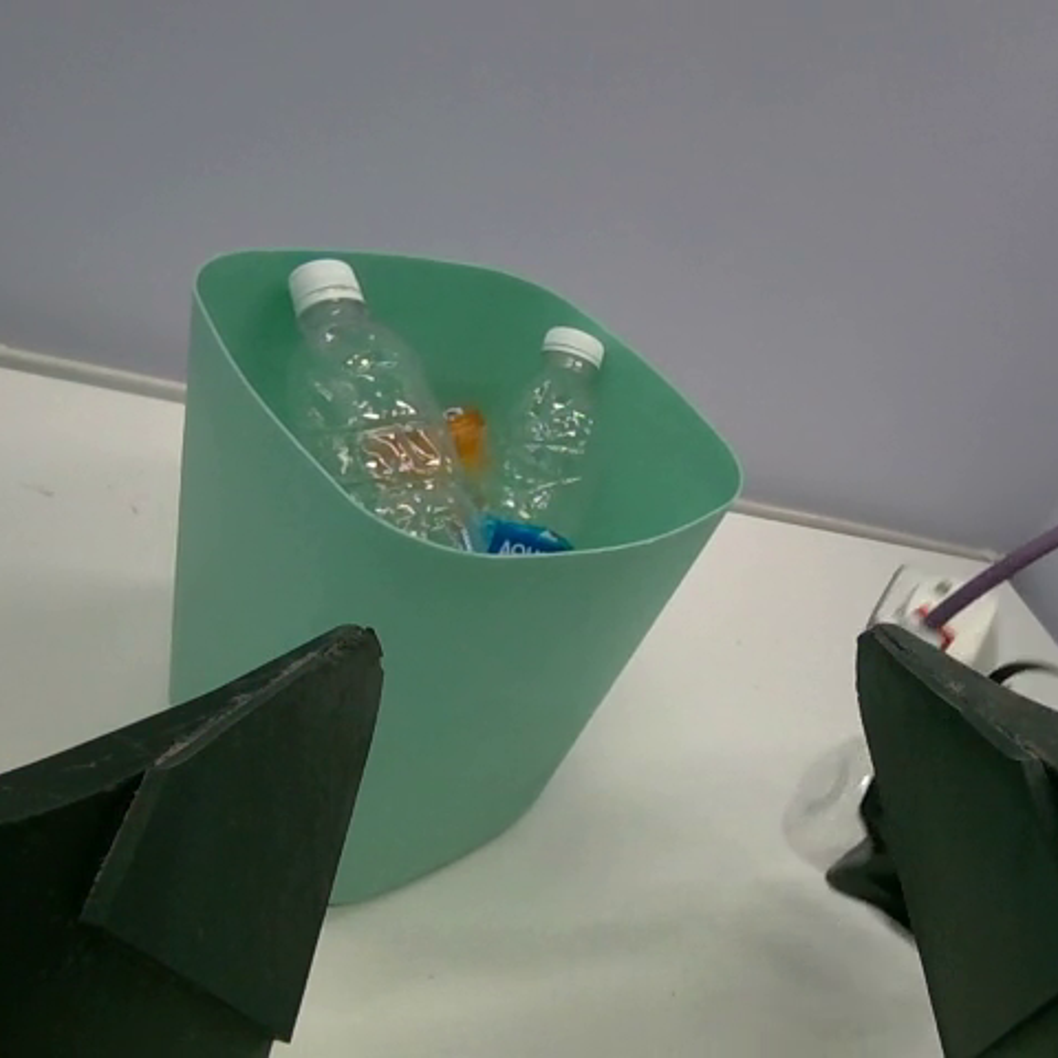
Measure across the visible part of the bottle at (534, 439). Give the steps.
Real size ~ 4.6 cm
Endpoints: (500, 436), (588, 446)
Size in pixels = sqrt((588 - 500)**2 + (446 - 436)**2) = 89 px
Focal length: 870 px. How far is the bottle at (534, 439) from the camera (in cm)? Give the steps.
Depth = focal length * real size / size in pixels = 870 * 4.6 / 89 = 45.0 cm
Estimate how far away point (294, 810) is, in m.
0.114
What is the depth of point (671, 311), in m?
0.767
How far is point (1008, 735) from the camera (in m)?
0.092
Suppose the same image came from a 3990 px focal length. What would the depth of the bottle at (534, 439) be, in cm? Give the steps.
Depth = focal length * real size / size in pixels = 3990 * 4.6 / 89 = 206.2 cm
